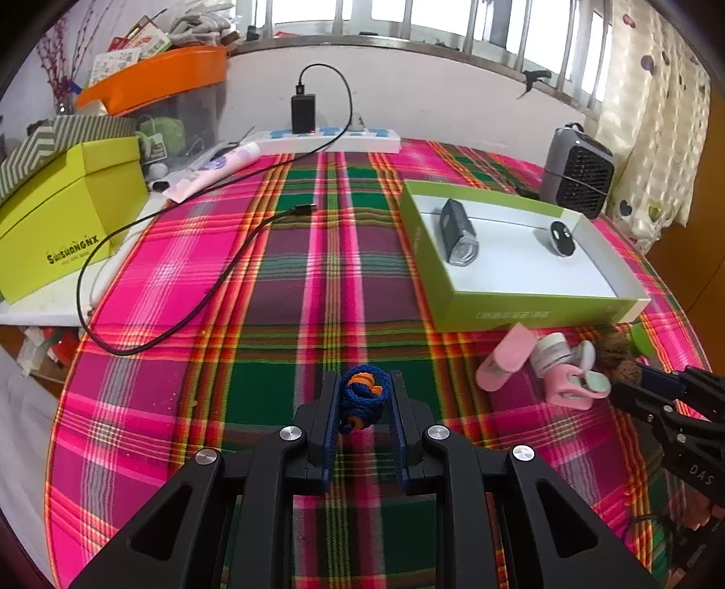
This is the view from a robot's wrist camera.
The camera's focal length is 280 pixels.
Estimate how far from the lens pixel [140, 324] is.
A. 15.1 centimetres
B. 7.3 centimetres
A. 15.1 centimetres
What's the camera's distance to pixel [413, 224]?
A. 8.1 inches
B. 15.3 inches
A. 8.1 inches
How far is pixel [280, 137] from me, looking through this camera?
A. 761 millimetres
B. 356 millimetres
B. 356 millimetres
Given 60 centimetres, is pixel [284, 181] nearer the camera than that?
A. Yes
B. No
A. Yes
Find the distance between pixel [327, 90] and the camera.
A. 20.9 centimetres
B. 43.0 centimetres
B. 43.0 centimetres
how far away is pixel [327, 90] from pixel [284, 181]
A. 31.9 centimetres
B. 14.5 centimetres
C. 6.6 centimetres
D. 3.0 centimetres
A. 31.9 centimetres
